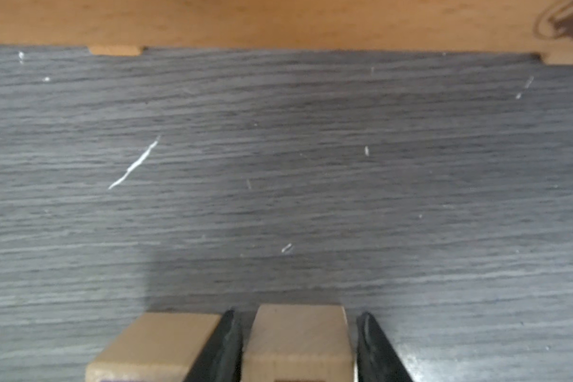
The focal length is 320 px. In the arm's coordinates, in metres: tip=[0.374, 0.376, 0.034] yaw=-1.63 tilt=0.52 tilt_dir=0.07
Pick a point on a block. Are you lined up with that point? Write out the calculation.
Block: at (299, 361)
Where the gripper would land: (314, 327)
Offset right in the picture ≈ -0.002 m
Offset up in the picture ≈ -0.001 m
Picture right, in the arm's axes = (cos(yaw), sin(yaw)) = (cos(-1.63), sin(-1.63)) = (-0.059, -0.998)
Picture up, in the arm's axes = (-sin(yaw), cos(yaw)) = (0.998, -0.059)
Move = offset right * picture right + offset up * picture up = -0.002 * (-0.059, -0.998) + (-0.001) * (0.998, -0.059) = (-0.001, 0.002) m
Target = tip + move = (0.374, 0.376) + (-0.001, 0.002) = (0.373, 0.378) m
Length of the move = sqrt((-0.001)^2 + 0.002^2) = 0.002 m
Lined up (within 0.02 m)? 0.002 < 0.02, so yes
